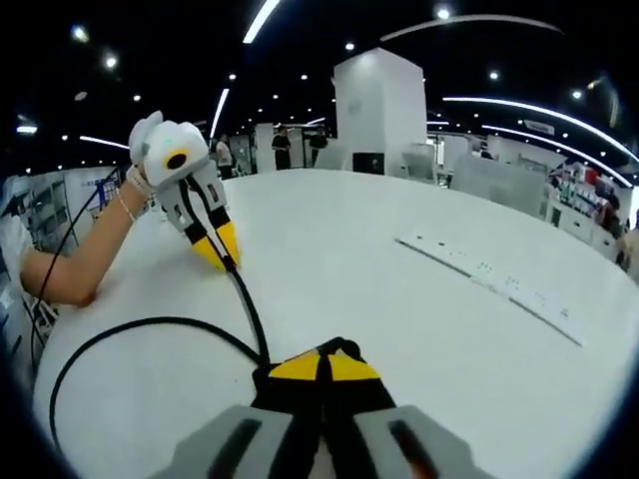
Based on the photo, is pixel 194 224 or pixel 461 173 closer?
pixel 194 224

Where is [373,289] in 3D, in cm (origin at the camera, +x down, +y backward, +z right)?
(3.3, -19.2, 4.8)

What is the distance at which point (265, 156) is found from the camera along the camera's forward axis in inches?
251.55

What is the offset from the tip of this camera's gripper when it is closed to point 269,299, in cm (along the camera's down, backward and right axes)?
(-1.4, -5.8, -6.0)

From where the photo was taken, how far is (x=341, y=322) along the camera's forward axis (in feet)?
0.518

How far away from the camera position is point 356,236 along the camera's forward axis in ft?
1.014

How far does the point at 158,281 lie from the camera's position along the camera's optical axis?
214mm

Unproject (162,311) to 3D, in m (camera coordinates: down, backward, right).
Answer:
(0.059, -0.165, -0.165)

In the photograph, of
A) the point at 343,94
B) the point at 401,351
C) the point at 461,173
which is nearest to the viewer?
the point at 401,351

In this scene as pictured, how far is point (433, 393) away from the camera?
0.305 feet

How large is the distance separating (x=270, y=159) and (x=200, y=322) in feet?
24.119

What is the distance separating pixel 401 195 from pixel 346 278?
46.7cm

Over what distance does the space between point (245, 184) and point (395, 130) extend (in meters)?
2.364

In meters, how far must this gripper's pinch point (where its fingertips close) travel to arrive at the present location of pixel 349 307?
0.048

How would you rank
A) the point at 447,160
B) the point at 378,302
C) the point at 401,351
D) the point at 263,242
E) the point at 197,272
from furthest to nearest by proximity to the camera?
the point at 447,160 → the point at 263,242 → the point at 197,272 → the point at 378,302 → the point at 401,351

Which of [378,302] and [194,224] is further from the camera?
[194,224]

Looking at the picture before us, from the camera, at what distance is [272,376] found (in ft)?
0.270

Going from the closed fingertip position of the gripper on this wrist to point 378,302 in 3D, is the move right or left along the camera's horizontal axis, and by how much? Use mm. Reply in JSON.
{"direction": "right", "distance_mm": 38}

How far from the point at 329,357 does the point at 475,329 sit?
4.89 inches

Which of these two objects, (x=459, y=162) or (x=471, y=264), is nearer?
(x=471, y=264)

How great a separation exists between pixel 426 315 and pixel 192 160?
0.897ft

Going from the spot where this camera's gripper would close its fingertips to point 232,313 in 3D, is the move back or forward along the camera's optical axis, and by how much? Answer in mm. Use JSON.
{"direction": "forward", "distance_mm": 41}

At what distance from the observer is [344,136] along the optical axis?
9.684ft

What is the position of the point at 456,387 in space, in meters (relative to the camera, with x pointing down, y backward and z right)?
(0.083, -0.092, 0.084)

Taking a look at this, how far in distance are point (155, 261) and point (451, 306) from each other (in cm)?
40.7

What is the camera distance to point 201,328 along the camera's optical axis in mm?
150

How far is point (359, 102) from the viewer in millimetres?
2424
